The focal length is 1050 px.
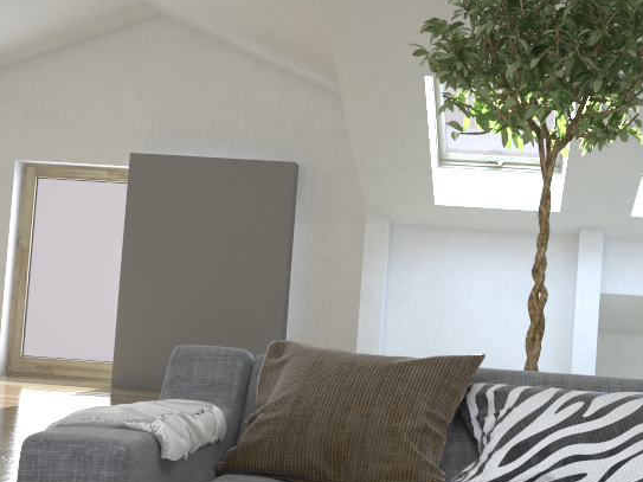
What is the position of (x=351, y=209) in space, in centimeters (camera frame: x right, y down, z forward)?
(29, -31, 1023)

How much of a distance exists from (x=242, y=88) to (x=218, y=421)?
834 centimetres

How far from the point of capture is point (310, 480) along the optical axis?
2.36 metres

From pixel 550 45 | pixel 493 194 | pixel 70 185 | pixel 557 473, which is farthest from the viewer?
pixel 70 185

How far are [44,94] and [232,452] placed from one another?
29.6 ft

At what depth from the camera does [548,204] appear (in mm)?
3043

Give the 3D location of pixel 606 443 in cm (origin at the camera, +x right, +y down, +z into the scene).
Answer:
(62, 44, 222)

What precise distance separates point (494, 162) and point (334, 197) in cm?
200

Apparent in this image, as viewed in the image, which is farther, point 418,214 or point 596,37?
point 418,214

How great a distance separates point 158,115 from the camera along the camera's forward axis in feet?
34.9

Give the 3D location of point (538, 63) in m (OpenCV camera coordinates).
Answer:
(0.59, -0.48, 2.82)

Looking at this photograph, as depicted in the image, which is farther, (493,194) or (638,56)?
(493,194)

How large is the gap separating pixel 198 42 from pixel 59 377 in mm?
3621

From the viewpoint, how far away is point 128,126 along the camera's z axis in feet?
35.1

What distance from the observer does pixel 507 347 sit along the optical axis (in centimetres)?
902

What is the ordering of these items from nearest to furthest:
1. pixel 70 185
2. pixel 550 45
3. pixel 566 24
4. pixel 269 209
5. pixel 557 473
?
1. pixel 557 473
2. pixel 566 24
3. pixel 550 45
4. pixel 269 209
5. pixel 70 185

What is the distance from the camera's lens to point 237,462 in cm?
241

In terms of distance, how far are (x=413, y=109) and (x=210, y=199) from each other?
3126 millimetres

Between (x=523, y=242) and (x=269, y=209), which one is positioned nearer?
(x=523, y=242)

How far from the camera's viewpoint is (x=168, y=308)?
10.1 metres

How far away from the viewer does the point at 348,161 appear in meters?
10.3

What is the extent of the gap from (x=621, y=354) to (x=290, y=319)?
3.18 meters

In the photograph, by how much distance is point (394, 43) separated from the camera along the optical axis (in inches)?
273
